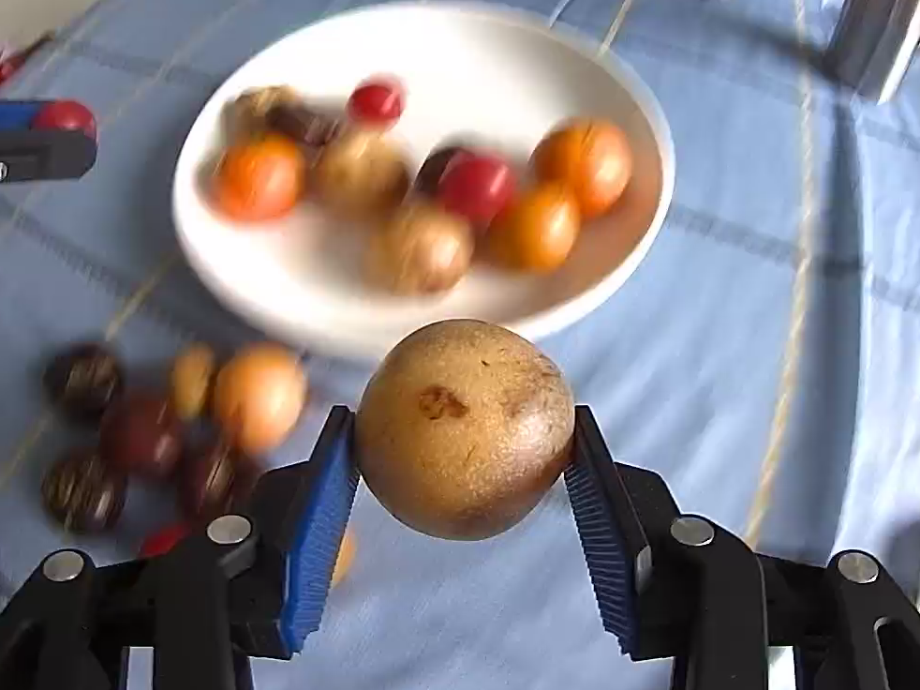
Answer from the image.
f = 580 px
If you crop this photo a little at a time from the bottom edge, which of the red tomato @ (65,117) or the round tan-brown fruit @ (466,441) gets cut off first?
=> the round tan-brown fruit
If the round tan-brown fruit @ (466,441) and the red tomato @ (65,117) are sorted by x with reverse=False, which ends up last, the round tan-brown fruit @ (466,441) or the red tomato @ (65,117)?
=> the round tan-brown fruit
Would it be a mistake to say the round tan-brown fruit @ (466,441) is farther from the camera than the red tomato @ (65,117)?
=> yes
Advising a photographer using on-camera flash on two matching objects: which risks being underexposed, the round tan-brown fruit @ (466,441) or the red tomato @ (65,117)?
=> the red tomato
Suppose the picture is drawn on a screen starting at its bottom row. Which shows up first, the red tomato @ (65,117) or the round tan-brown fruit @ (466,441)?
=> the round tan-brown fruit
